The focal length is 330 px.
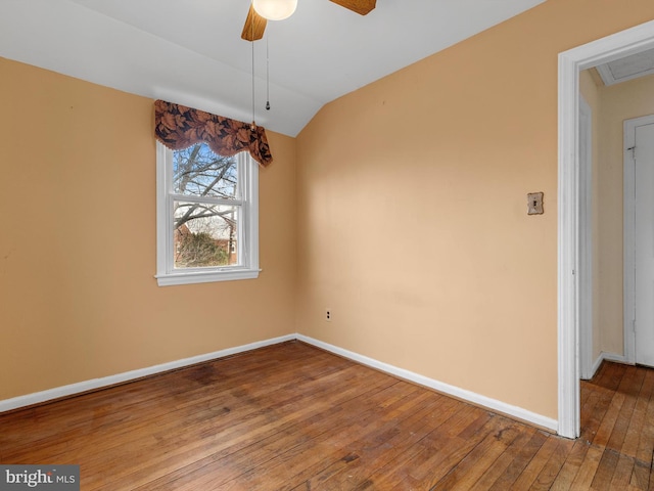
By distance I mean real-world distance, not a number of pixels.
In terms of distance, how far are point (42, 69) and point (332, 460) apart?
329 cm

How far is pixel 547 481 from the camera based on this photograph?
164cm

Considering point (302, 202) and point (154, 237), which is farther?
point (302, 202)

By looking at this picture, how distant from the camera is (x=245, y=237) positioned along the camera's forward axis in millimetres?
3646

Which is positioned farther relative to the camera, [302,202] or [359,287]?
[302,202]

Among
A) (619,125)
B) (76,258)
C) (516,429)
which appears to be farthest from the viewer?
(619,125)

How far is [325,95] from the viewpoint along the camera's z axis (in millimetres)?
3447

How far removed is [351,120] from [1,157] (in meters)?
2.77

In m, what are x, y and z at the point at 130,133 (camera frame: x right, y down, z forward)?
(-1.68, -0.96, 2.84)

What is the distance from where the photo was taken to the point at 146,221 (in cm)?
294

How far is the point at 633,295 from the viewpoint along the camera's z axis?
304 centimetres

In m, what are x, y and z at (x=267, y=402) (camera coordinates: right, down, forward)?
(-0.45, 1.17, 2.48)

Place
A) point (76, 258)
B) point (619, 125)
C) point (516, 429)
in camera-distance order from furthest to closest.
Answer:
point (619, 125), point (76, 258), point (516, 429)

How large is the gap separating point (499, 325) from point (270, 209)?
8.42ft

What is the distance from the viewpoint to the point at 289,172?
398 centimetres

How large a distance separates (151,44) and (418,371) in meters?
3.34

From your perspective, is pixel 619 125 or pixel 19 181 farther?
pixel 619 125

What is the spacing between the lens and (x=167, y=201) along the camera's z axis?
10.0ft

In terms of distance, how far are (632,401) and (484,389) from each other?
1.07 meters

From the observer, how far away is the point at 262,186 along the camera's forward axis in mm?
3713

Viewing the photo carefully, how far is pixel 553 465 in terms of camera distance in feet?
5.74

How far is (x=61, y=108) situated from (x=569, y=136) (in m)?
3.52

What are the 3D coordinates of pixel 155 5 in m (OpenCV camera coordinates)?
(-1.13, -1.58, 2.19)
